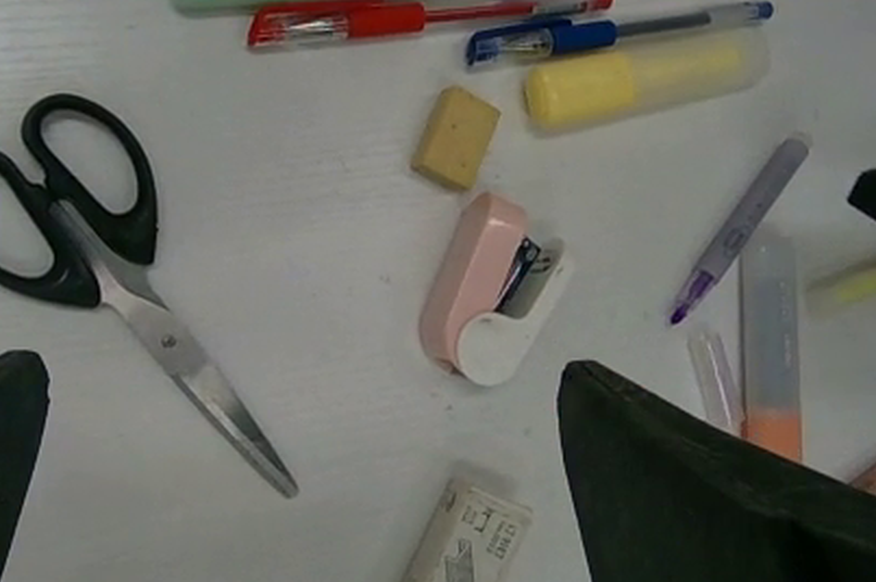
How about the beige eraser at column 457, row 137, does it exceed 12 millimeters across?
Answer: Yes
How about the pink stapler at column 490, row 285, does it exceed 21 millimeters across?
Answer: Yes
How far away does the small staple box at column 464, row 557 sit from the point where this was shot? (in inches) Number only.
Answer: 12.0
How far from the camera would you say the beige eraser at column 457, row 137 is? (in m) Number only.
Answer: 0.306
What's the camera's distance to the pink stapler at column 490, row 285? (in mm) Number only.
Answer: 298
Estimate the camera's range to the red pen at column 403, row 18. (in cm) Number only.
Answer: 30.2
